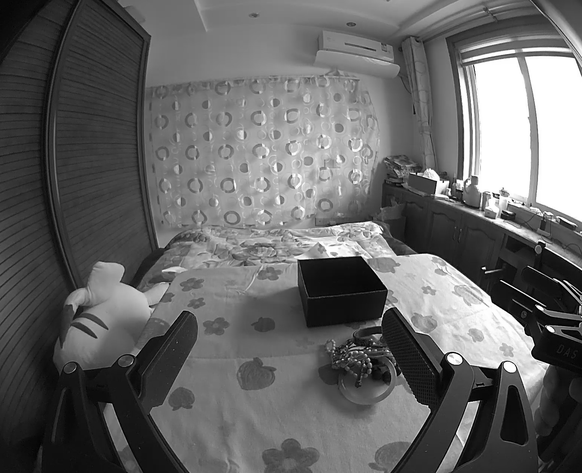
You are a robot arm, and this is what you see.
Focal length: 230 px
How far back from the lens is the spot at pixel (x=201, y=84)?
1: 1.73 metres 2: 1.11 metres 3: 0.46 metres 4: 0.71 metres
1

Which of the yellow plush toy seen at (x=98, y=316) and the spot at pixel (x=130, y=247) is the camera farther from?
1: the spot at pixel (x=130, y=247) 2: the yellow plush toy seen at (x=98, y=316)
1

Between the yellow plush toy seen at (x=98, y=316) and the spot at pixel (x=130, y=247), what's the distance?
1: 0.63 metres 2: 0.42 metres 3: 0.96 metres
1

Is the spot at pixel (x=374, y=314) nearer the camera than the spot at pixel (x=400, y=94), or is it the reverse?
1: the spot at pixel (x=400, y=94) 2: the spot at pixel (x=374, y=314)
2

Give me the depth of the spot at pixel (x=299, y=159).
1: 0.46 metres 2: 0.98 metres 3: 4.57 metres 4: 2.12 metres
4

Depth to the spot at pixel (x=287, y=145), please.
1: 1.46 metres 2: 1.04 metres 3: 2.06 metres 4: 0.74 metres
3

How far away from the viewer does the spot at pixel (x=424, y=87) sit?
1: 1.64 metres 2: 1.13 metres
1

